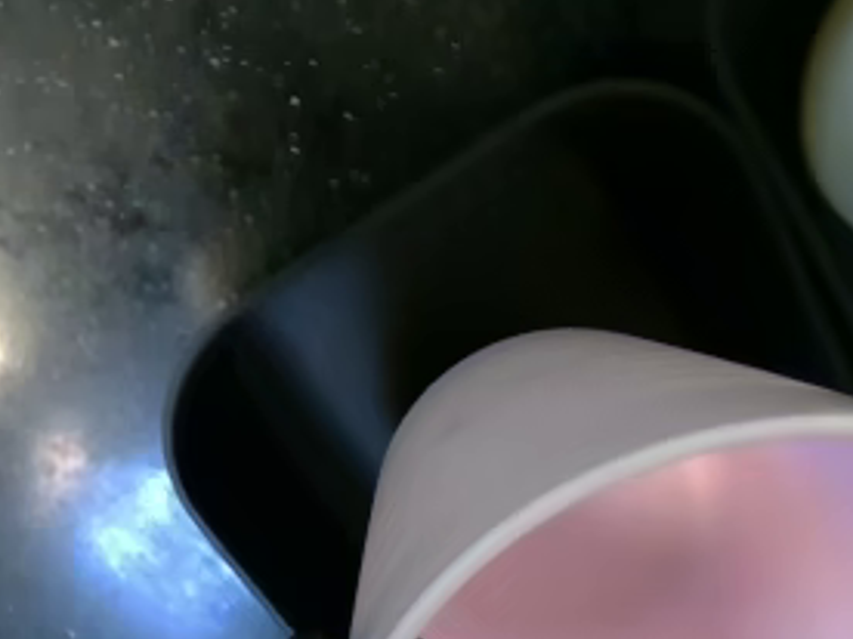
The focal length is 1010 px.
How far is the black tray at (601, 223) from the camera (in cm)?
18.0
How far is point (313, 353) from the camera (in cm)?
17.9
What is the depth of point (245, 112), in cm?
16.6
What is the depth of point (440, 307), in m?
0.179
